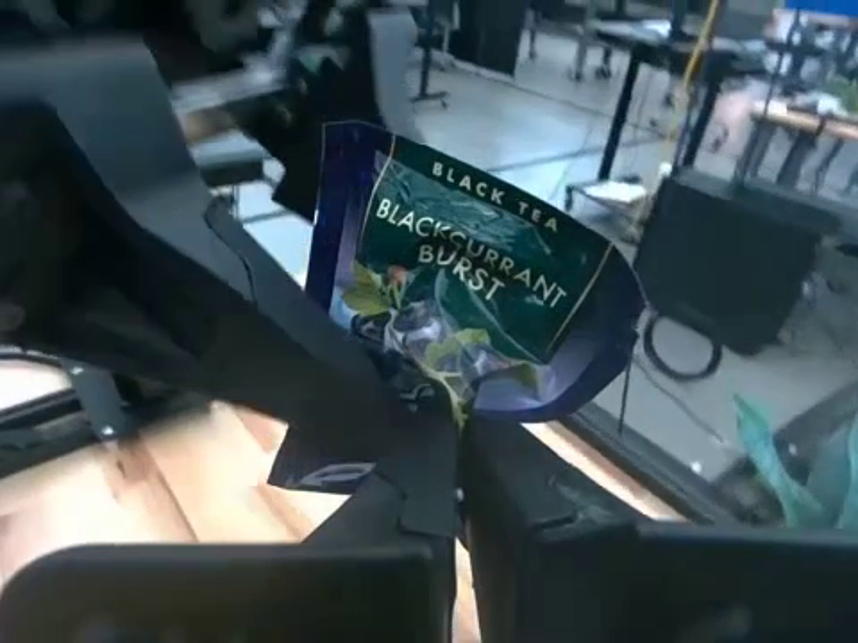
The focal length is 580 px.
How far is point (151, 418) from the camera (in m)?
0.59
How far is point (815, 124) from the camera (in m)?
2.23
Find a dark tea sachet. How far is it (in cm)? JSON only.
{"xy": [481, 292], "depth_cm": 11.5}
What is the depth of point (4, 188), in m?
0.08
